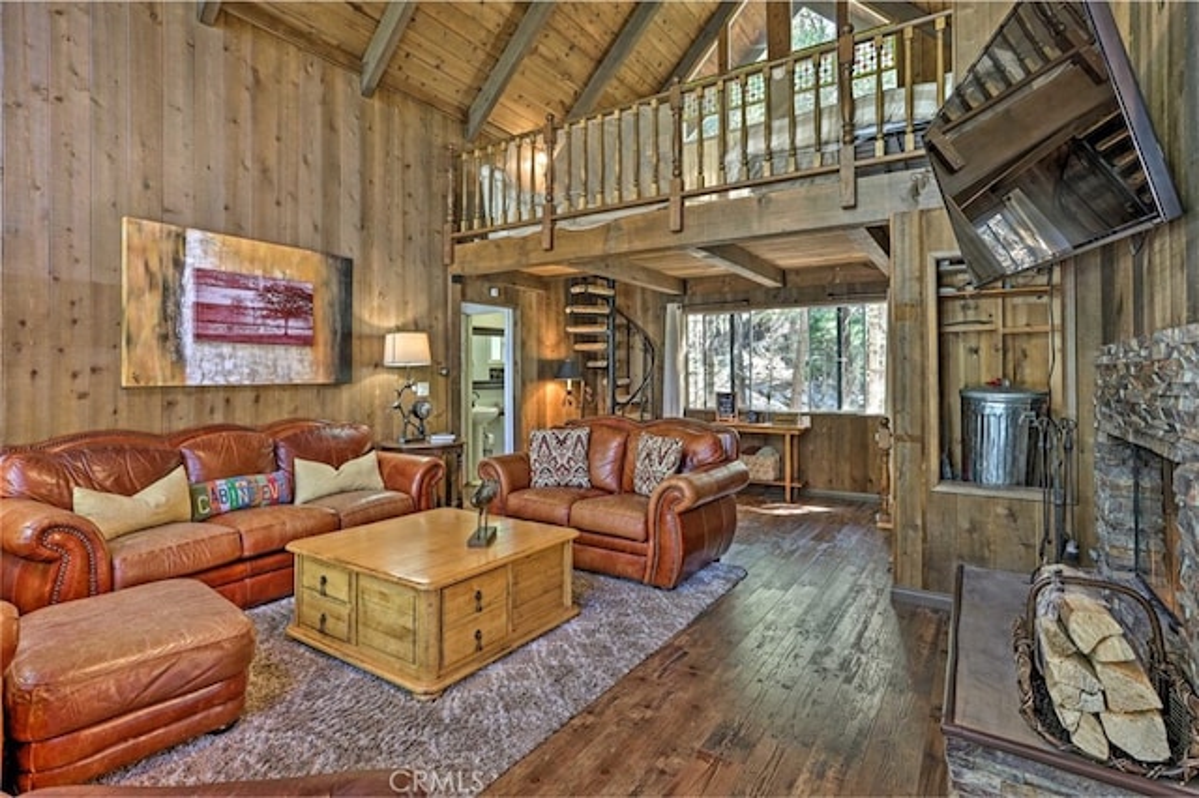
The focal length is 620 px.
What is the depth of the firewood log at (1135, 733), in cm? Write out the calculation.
Endpoints: (1106, 735), (1167, 735)
Actual size ≈ 14.7 cm
Size in pixels = 1167 - 1106 = 61 px
Distance = focal length * actual size / size in pixels = 620 * 14.7 / 61 = 149.4 cm
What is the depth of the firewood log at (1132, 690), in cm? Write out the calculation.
Endpoints: (1094, 663), (1162, 709)
Actual size ≈ 20.1 cm
Size in pixels = sqrt((1162 - 1094)^2 + (709 - 663)^2) = 82 px
Distance = focal length * actual size / size in pixels = 620 * 20.1 / 82 = 152.0 cm
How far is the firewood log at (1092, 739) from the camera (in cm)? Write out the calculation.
Endpoints: (1070, 733), (1110, 754)
Actual size ≈ 11.0 cm
Size in pixels = sqrt((1110 - 1070)^2 + (754 - 733)^2) = 45 px
Distance = focal length * actual size / size in pixels = 620 * 11.0 / 45 = 151.6 cm
